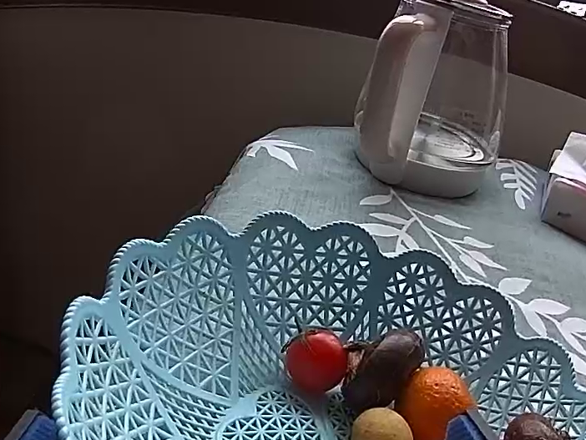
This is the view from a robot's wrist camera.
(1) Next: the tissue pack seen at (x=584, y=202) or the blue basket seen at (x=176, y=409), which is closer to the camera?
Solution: The blue basket
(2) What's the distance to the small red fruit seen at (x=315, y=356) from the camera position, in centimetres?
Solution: 21.6 centimetres
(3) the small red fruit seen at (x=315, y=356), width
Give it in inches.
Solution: 1.1 inches
